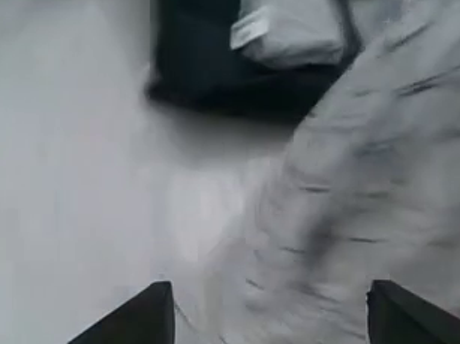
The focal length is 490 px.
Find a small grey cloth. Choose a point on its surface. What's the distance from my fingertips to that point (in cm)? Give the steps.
Where the fingertips would meet: pixel (272, 304), depth ≈ 10.9 cm
Small grey cloth: pixel (286, 30), depth ≈ 53.3 cm
Forward = object depth − fingertip depth = 53.3 − 10.9 = 42.4 cm
Right of the fingertips ≈ 5.8 cm
Down from the fingertips ≈ -23.0 cm
Straight-line distance = √(forward² + right² + down²) = √(42.4² + 5.8² + (-23.0)²) = 48.6 cm
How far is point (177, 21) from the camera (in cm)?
55.0
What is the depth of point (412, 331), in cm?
8.3
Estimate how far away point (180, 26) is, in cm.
54.8
